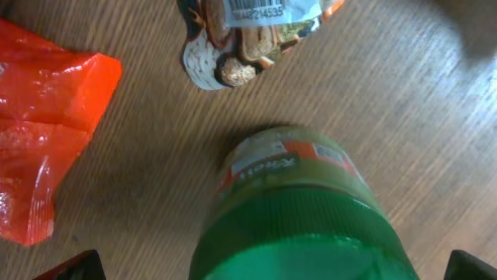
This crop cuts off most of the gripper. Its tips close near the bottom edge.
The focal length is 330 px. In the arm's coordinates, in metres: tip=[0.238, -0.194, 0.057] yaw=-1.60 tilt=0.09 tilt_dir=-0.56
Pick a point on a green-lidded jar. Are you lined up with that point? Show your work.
Green-lidded jar: at (302, 268)
Going straight down, the gripper lands at: (277, 268)
Error right in the image ~ 0.005 m
Error up in the image ~ 0.013 m
Image right, in the arm's axes = (cos(yaw), sin(yaw)) = (cos(-1.60), sin(-1.60)) = (-0.029, -1.000)
Image up, in the arm's axes = (-sin(yaw), cos(yaw)) = (1.000, -0.029)
Move = error right * image right + error up * image up = 0.005 * (-0.029, -1.000) + 0.013 * (1.000, -0.029) = (0.013, -0.005) m
New position = tip + move = (0.238, -0.194) + (0.013, -0.005) = (0.251, -0.199) m
Length of the move = sqrt(0.013**2 + (-0.005)**2) = 0.014 m
Lined up (within 0.02 m)? 0.014 < 0.02, so yes
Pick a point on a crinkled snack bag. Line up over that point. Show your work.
Crinkled snack bag: at (34, 88)
Going straight down, the gripper lands at: (277, 268)
Error right in the image ~ -0.086 m
Error up in the image ~ 0.043 m
Image right, in the arm's axes = (cos(yaw), sin(yaw)) = (cos(-1.60), sin(-1.60)) = (-0.029, -1.000)
Image up, in the arm's axes = (-sin(yaw), cos(yaw)) = (1.000, -0.029)
Move = error right * image right + error up * image up = -0.086 * (-0.029, -1.000) + 0.043 * (1.000, -0.029) = (0.045, 0.085) m
New position = tip + move = (0.238, -0.194) + (0.045, 0.085) = (0.283, -0.109) m
Length of the move = sqrt(0.045**2 + 0.085**2) = 0.096 m
Lined up already (within 0.02 m)? 0.096 >= 0.02, so no
